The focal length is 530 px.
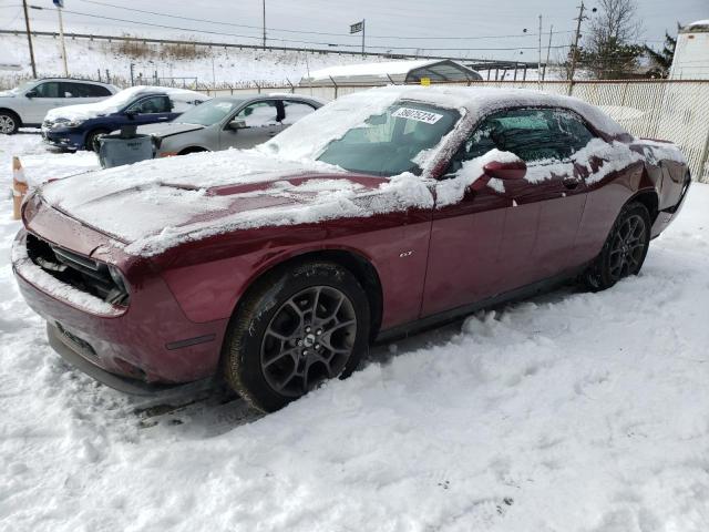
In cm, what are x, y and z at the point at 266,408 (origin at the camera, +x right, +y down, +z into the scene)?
(-42, 67, 251)

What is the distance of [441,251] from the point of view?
114 inches

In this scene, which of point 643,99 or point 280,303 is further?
point 643,99

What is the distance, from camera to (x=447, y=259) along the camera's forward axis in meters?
2.96

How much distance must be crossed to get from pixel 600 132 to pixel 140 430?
12.2 feet

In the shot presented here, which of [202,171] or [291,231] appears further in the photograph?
[202,171]

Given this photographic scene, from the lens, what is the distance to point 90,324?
2.15m

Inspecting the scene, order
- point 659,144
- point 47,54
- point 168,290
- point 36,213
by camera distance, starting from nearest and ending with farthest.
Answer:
point 168,290 → point 36,213 → point 659,144 → point 47,54

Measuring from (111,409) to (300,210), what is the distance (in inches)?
52.3

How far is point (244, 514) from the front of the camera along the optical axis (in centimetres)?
191

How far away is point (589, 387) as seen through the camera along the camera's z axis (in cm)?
286

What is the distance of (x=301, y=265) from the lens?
2434mm

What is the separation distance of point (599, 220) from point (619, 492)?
232cm

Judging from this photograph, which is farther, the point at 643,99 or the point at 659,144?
the point at 643,99

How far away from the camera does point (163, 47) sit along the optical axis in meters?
58.8

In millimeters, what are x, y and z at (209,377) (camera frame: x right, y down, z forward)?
(-636, 490, 2342)

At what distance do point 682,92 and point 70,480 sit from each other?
11250 millimetres

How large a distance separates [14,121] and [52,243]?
14993mm

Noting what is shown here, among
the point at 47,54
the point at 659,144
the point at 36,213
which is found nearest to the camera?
the point at 36,213

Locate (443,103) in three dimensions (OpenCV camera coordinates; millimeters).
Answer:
(554, -1008, 3307)

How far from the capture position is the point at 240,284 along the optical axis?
88.1 inches

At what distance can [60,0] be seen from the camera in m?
31.4

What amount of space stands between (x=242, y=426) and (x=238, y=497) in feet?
1.61
